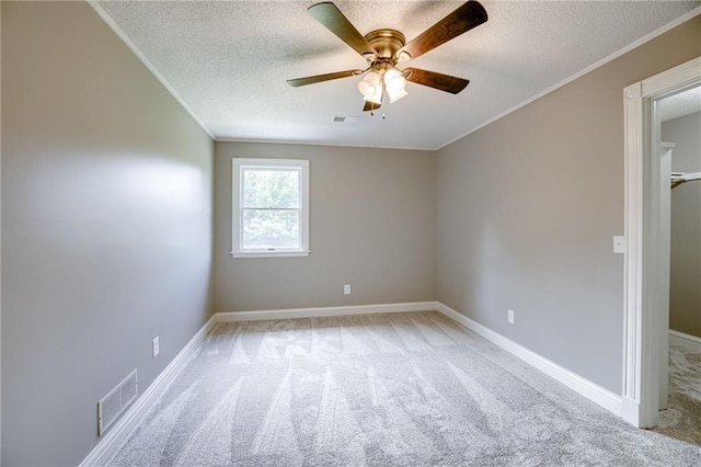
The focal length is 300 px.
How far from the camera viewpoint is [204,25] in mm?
1704

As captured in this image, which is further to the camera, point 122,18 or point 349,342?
point 349,342

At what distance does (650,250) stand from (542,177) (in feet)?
3.26

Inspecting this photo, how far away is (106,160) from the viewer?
5.43 ft

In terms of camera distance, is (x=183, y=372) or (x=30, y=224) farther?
(x=183, y=372)

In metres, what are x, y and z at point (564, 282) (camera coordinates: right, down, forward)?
(1.76, 0.40, 2.46)

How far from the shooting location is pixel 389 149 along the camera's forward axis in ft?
14.6

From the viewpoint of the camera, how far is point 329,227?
169 inches

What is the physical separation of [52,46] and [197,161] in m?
2.02

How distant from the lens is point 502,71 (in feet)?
7.35

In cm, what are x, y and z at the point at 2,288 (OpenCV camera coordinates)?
(-125, 20, 107)

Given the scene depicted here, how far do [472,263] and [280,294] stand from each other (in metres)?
2.59

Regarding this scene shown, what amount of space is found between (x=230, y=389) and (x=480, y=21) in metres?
2.85

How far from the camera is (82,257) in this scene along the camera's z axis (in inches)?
58.2

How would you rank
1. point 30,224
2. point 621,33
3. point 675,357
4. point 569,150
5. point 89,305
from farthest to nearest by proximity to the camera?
point 675,357
point 569,150
point 621,33
point 89,305
point 30,224

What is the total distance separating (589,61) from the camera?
6.92 ft

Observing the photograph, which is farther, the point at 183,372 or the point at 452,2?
the point at 183,372

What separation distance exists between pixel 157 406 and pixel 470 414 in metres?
2.20

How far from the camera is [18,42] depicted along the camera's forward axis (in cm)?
114

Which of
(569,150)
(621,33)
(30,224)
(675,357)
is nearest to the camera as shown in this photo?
(30,224)

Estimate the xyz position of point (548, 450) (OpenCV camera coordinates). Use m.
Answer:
(1.14, 1.24, 1.72)

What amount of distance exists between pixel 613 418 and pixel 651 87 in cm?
214

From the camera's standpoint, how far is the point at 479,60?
2.08 meters
